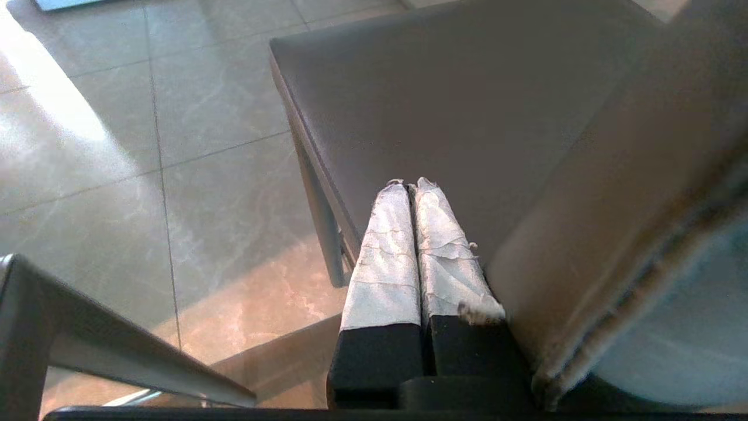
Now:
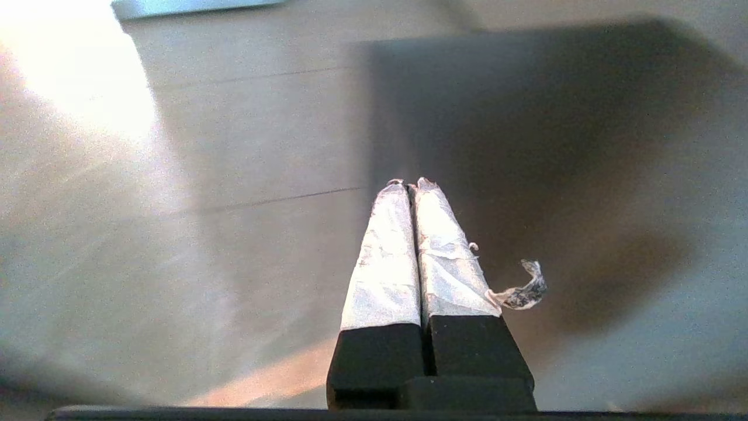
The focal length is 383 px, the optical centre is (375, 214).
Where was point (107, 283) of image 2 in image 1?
[65, 246]
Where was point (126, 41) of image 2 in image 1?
[32, 38]
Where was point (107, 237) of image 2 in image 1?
[57, 209]
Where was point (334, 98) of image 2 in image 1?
[256, 60]
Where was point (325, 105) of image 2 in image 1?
[248, 67]
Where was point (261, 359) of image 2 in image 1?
[222, 279]
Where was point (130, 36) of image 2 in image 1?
[32, 33]
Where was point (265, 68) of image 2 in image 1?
[185, 43]
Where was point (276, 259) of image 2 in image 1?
[223, 200]
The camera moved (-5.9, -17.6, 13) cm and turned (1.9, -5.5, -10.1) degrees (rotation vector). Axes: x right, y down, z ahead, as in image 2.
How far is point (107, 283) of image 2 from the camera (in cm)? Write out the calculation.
Same point in image 1: (65, 246)
Lens distortion: small
With the camera's turn undone = (65, 246) rotated by (-1.9, 5.5, 10.1) degrees = (119, 208)
Disparity in y = 208 − 283 = -75 px
Pixels from centre = 208 − 214 = -6 px
Depth = (focal length × move down − pixels from centre × move ahead) ÷ disparity = (383 × (-17.6) − (-6) × 13) ÷ (-75) = (-6740.8 − (-78)) ÷ (-75) = -6662.8 ÷ (-75) = 88.8 cm
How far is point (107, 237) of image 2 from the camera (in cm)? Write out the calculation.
Same point in image 1: (57, 209)
Lens distortion: small
With the camera's turn undone = (57, 209) rotated by (-1.9, 5.5, 10.1) degrees = (119, 173)
Disparity in y = 173 − 237 = -64 px
Pixels from centre = 173 − 214 = -41 px
Depth = (focal length × move down − pixels from centre × move ahead) ÷ disparity = (383 × (-17.6) − (-41) × 13) ÷ (-64) = (-6740.8 − (-533)) ÷ (-64) = -6207.8 ÷ (-64) = 97.0 cm
